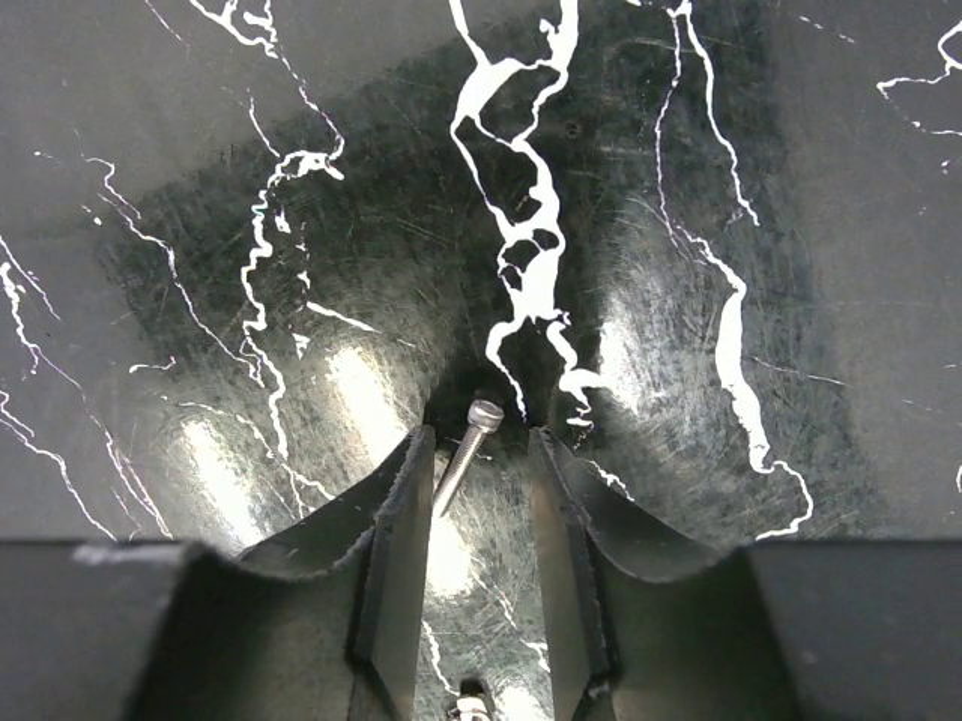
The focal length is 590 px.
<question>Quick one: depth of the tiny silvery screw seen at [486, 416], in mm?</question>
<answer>approximately 149 millimetres</answer>
